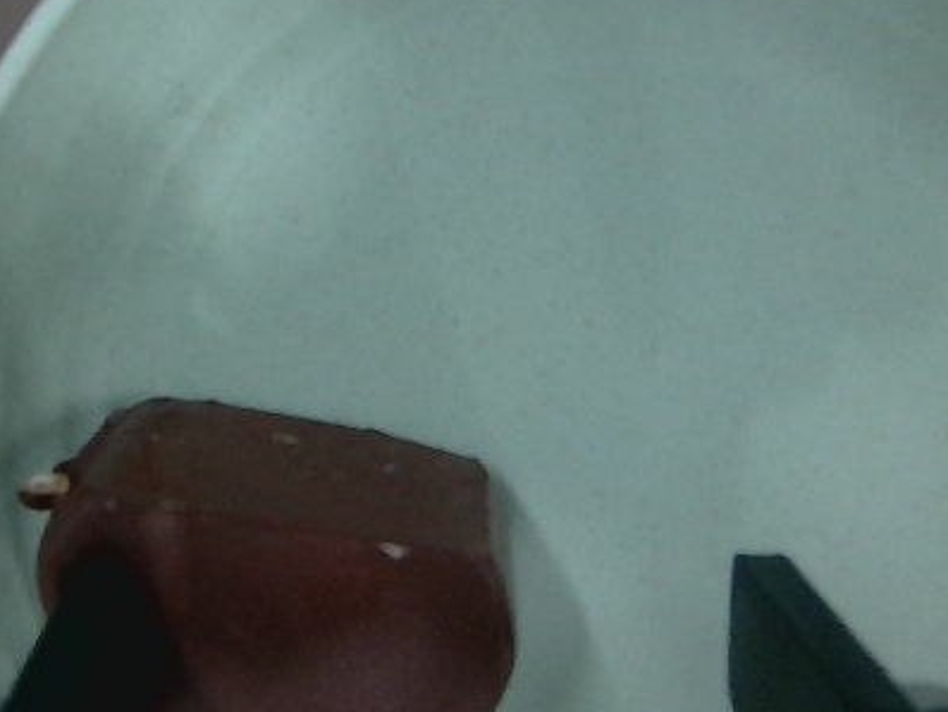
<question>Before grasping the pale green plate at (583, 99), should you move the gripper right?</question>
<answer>Yes</answer>
